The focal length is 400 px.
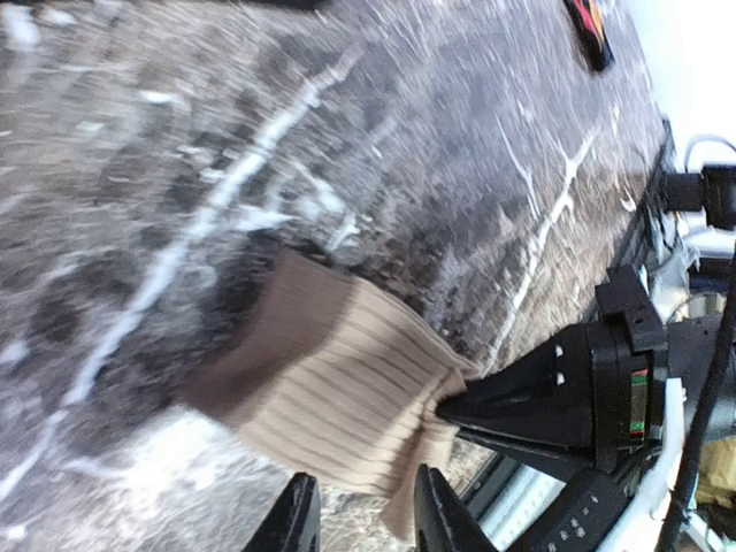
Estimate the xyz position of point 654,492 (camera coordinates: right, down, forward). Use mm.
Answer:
(87, 63, 81)

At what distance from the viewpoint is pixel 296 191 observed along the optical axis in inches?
5.58

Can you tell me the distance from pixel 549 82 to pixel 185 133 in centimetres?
25.4

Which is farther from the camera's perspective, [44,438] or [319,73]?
[319,73]

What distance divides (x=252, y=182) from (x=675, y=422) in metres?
0.166

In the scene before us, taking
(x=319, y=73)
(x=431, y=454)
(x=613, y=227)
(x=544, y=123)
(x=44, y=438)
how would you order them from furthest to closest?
1. (x=613, y=227)
2. (x=544, y=123)
3. (x=431, y=454)
4. (x=319, y=73)
5. (x=44, y=438)

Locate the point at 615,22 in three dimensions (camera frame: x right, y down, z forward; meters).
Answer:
(0.327, -0.324, 0.354)

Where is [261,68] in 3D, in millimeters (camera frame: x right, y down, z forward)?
(-36, -77, 129)

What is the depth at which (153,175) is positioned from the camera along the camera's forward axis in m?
0.112

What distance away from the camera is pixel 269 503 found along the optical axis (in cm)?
14.4

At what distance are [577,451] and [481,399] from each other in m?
0.053

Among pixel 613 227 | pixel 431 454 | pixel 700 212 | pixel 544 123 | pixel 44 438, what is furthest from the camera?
pixel 700 212

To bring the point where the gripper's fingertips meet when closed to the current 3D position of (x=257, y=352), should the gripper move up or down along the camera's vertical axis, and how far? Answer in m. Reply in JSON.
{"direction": "up", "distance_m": 0.026}

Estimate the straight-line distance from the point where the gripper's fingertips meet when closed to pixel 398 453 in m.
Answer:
0.080

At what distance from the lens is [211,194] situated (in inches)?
4.88

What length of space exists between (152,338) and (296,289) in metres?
0.054

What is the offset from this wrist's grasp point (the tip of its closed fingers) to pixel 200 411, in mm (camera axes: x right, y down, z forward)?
(-57, -5, 35)

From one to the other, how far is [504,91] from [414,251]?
12.4 cm

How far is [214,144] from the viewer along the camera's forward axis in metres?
0.122

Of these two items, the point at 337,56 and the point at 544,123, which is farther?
the point at 544,123

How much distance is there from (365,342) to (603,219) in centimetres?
28.2

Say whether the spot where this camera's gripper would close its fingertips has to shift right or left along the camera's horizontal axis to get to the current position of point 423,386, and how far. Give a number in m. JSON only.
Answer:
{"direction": "right", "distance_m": 0.027}

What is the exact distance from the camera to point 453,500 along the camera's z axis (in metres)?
0.069

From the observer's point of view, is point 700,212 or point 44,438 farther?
point 700,212

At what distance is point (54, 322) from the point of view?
0.318 ft

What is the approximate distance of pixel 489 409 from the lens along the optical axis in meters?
0.157

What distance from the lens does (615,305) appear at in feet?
0.423
